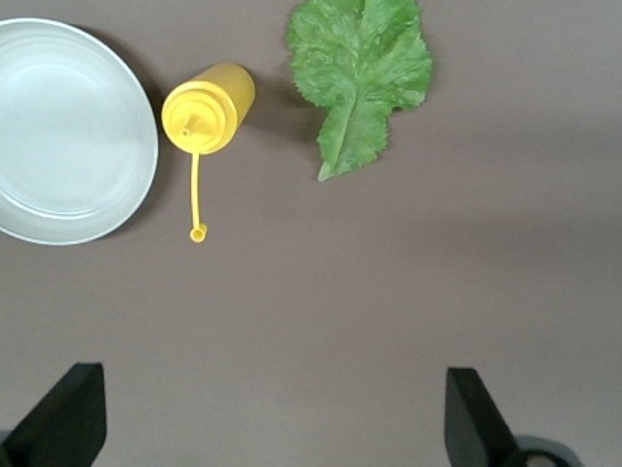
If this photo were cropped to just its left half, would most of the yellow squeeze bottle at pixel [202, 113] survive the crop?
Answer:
Yes.
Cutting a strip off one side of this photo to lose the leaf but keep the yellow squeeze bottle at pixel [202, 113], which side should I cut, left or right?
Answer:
Right.
